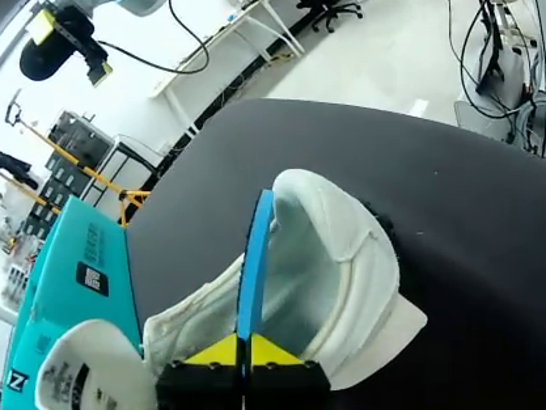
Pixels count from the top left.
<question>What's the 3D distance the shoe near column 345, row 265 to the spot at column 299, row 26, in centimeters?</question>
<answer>372.8 centimeters.</answer>
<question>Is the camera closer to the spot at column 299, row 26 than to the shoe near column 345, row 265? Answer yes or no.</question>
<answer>No.</answer>
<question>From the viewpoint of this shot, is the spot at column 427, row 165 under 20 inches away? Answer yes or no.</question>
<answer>Yes.</answer>
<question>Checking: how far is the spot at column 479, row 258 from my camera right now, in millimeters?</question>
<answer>144 millimeters.</answer>
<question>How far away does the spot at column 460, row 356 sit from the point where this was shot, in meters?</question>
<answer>0.118 meters.</answer>
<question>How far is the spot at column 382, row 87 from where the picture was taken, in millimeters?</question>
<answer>1557 millimeters.</answer>
